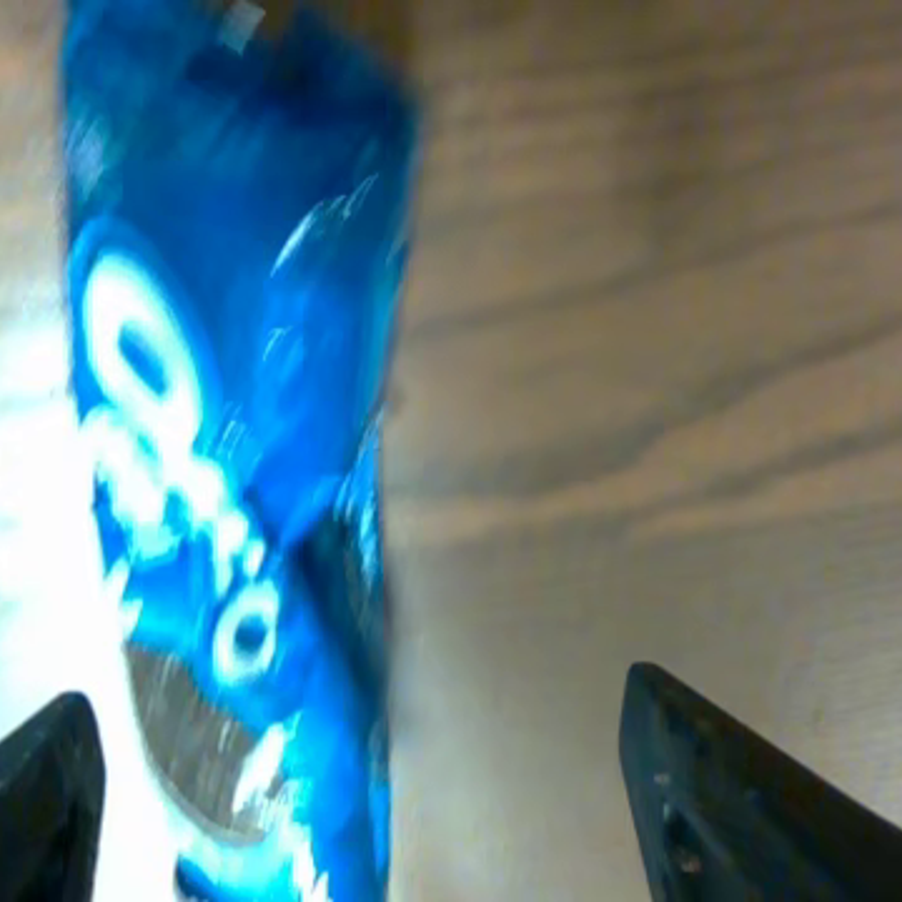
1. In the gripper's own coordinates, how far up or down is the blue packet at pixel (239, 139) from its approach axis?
6.3 centimetres up.
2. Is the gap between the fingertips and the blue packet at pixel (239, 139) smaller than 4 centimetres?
No.
